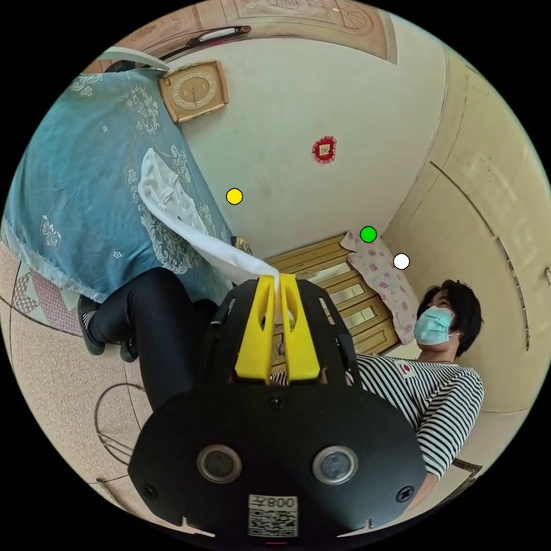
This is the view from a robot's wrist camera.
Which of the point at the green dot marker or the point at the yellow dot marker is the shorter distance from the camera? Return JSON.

{"value": "point at the yellow dot marker"}

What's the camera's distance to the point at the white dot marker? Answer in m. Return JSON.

{"value_m": 3.2}

